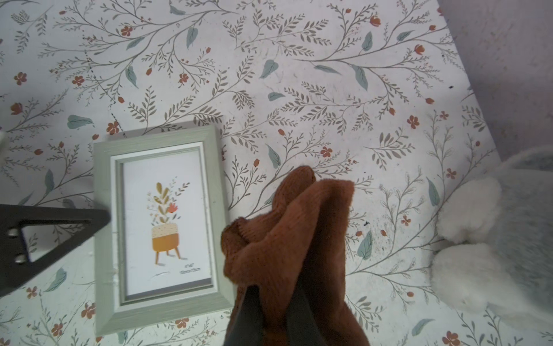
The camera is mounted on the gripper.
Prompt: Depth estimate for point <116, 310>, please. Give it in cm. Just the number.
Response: 21.8

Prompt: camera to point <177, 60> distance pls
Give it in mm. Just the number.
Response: 270

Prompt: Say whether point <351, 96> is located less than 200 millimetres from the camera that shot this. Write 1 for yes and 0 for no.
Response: 0

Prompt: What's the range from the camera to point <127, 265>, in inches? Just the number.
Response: 8.9

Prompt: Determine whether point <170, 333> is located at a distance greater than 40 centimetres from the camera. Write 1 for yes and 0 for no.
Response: 0

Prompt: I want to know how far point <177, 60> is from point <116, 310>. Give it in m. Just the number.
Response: 0.298

